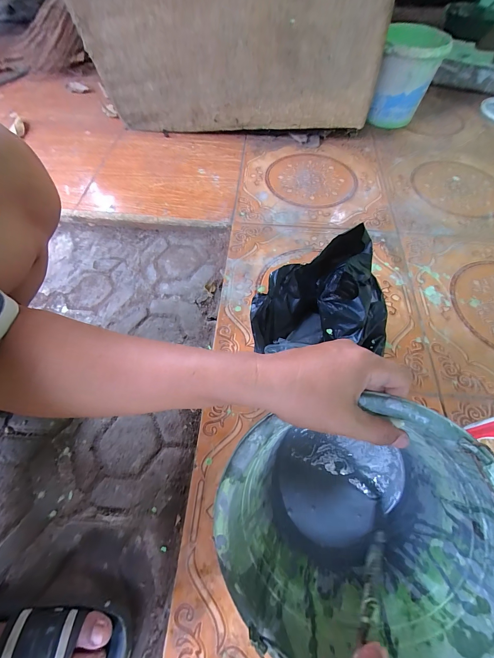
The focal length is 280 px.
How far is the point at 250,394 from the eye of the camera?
0.713 ft

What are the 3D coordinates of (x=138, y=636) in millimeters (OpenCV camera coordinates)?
(-137, 386, 351)

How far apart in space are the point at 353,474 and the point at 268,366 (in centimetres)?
26.6

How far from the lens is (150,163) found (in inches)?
32.23

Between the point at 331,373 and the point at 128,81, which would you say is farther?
the point at 128,81

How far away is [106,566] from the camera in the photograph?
38.3cm

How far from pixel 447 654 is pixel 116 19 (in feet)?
3.971

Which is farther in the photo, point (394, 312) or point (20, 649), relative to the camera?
point (394, 312)

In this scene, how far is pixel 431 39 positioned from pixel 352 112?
1.285 ft

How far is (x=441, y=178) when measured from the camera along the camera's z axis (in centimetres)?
79.5

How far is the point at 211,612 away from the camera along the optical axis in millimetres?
342

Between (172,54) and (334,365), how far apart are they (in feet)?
3.366

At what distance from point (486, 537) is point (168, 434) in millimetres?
408

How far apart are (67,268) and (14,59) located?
3.601 feet

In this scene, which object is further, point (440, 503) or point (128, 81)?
point (128, 81)

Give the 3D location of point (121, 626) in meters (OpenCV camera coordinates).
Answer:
(-0.150, 0.357, 0.336)

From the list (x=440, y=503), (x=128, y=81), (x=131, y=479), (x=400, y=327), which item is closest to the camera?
(x=440, y=503)

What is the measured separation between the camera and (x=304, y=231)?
0.679m

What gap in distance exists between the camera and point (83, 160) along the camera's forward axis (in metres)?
0.822

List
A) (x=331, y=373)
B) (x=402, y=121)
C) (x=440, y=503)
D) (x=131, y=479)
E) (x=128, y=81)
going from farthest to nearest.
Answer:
1. (x=402, y=121)
2. (x=128, y=81)
3. (x=131, y=479)
4. (x=440, y=503)
5. (x=331, y=373)

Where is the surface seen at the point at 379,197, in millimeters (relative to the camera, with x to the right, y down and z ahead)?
(349, -346, 751)

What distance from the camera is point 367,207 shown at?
2.387ft

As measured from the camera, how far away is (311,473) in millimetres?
393
